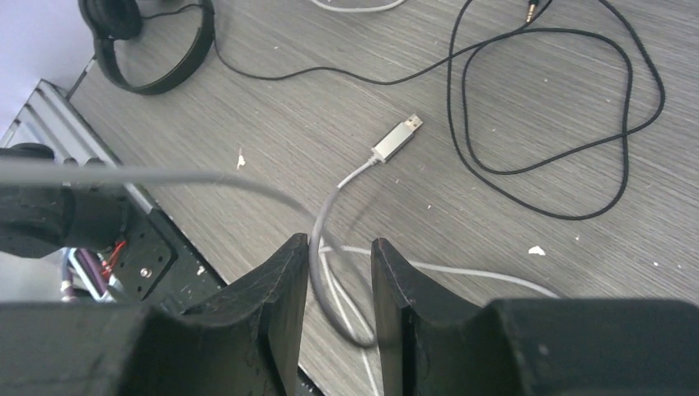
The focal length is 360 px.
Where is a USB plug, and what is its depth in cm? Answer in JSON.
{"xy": [401, 134], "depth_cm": 30.1}
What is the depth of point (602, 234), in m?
0.240
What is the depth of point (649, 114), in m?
0.243
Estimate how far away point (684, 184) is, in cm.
22.9
